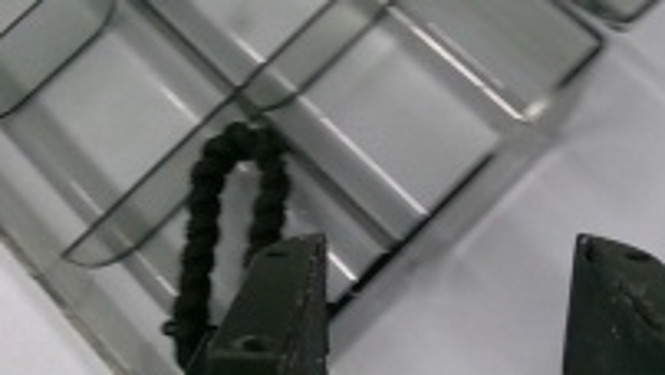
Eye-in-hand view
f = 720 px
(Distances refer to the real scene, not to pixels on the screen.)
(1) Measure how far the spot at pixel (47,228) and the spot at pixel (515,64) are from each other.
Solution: 13.9 centimeters
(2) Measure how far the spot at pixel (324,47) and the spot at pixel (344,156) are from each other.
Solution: 3.3 centimeters
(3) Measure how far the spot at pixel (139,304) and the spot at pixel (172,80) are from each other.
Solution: 6.5 centimeters
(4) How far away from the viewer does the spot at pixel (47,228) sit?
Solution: 20.6 centimeters
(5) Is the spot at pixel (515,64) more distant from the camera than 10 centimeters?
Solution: yes
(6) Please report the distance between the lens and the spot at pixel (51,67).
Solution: 21.7 centimeters
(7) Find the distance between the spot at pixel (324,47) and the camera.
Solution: 20.7 centimeters
